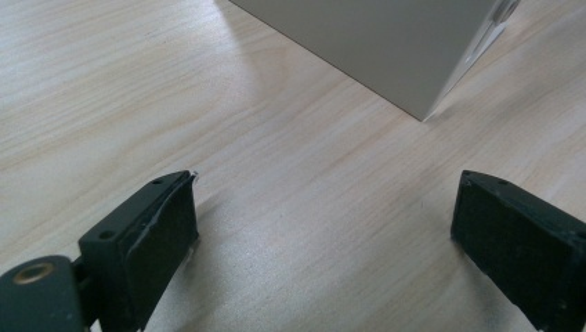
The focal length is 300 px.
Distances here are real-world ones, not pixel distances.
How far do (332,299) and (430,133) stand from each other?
0.247 ft

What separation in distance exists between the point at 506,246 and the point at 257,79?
0.109 metres

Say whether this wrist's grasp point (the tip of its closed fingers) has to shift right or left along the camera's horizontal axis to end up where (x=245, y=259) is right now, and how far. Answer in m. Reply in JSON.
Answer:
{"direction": "left", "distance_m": 0.025}

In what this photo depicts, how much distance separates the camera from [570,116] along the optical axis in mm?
125

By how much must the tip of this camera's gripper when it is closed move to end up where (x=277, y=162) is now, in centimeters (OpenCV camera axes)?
(-1.6, -0.9, 0.1)

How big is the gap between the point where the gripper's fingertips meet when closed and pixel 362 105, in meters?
0.041

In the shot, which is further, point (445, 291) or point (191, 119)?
point (191, 119)

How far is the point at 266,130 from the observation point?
0.121m

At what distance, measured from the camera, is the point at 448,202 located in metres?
0.107

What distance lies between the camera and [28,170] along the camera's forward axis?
11.2 centimetres

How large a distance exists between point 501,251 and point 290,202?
62 millimetres

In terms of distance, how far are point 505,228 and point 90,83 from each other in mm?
162

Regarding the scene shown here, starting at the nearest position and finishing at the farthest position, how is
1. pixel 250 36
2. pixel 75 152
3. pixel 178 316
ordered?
pixel 178 316 < pixel 75 152 < pixel 250 36

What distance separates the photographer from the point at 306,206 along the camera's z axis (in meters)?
0.106

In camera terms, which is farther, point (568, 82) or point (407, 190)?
point (568, 82)

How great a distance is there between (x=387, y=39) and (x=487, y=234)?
0.236 feet

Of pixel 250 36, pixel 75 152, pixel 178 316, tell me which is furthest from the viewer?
pixel 250 36

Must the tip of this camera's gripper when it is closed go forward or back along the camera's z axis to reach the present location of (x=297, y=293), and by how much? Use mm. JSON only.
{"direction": "back", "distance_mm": 20}

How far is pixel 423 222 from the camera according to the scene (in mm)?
104

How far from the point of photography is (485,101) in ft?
0.421

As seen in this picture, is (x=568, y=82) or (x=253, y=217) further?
(x=568, y=82)

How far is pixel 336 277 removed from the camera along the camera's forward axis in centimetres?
9.5

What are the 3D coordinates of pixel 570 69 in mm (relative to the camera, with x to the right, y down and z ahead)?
(127, -44, 137)

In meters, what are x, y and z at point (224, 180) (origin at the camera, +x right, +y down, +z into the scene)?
(-0.025, 0.005, 0.111)

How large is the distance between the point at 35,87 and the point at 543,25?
0.803ft

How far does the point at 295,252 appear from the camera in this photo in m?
0.099

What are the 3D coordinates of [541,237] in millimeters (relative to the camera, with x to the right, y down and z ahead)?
(51, 15, 62)
